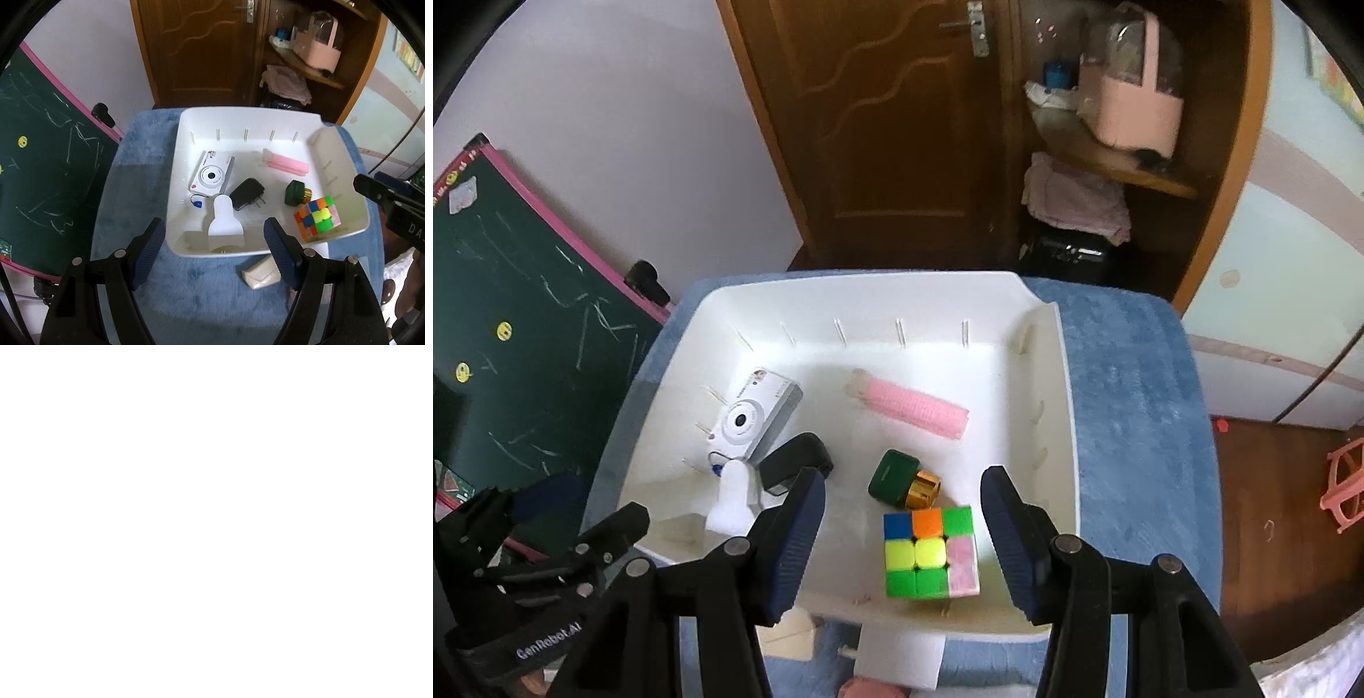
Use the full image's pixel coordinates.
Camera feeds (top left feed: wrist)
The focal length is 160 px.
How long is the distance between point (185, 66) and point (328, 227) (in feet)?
4.217

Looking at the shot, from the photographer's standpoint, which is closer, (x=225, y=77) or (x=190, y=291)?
(x=190, y=291)

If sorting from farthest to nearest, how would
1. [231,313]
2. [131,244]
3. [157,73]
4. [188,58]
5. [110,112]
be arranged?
[157,73]
[188,58]
[110,112]
[231,313]
[131,244]

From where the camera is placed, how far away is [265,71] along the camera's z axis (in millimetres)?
928

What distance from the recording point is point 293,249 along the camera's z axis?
0.243 ft

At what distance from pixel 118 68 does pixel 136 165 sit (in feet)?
2.790

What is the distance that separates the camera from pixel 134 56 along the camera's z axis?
81.0 cm

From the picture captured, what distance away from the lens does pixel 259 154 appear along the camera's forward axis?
32.2 cm

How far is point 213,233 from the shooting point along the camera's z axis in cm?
22.9

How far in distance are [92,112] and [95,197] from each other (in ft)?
0.857

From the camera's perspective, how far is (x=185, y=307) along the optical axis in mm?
192

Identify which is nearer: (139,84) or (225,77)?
(139,84)

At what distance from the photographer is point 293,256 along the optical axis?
2.71 inches

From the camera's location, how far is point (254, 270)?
0.656ft

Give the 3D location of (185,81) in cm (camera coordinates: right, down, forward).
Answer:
(-21.8, -76.9, 114.4)

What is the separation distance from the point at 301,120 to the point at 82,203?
575mm

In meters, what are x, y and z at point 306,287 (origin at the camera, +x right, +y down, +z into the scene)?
(0.039, 0.046, 0.048)
